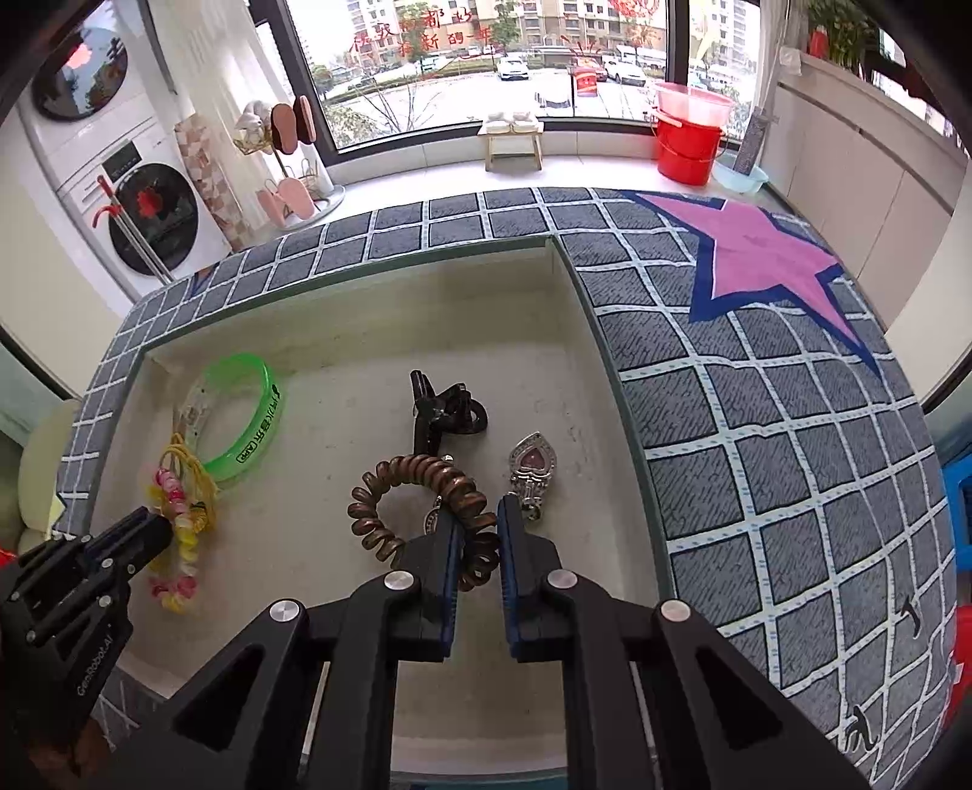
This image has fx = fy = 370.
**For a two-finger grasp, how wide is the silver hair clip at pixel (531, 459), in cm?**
1.6 cm

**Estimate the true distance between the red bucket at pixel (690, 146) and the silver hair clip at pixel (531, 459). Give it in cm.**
171.9 cm

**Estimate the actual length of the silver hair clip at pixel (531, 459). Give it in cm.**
3.3 cm

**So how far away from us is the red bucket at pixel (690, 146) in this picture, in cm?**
107.1 cm

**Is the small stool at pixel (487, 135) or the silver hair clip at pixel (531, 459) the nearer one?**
the silver hair clip

